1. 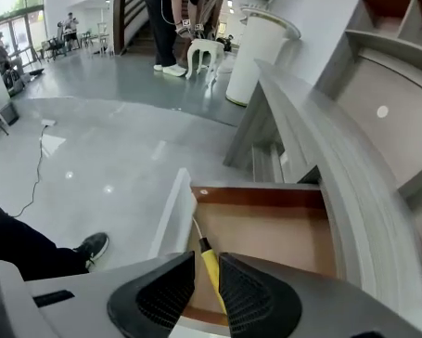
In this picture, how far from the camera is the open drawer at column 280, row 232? 197 mm
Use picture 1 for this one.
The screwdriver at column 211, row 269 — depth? 167 mm
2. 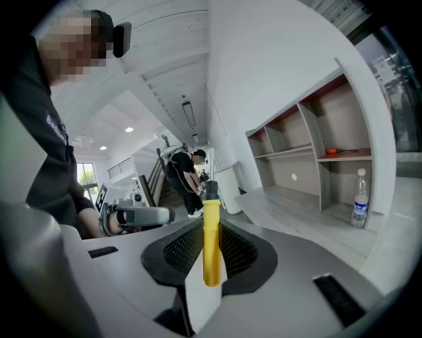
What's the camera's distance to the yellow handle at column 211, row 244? 96 mm
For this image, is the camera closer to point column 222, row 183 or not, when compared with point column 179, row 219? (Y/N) Y
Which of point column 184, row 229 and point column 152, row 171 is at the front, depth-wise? point column 184, row 229
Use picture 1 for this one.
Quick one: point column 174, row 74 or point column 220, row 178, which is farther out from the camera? point column 174, row 74
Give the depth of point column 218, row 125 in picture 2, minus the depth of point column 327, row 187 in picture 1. 2067 mm
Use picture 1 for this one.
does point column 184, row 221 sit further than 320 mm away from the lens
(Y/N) N
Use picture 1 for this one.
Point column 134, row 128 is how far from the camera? 1056 mm
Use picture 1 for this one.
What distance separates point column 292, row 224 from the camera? 202 mm
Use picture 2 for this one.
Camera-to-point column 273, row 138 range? 603 mm
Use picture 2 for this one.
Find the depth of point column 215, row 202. 109 mm
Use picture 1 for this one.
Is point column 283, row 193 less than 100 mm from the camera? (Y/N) N
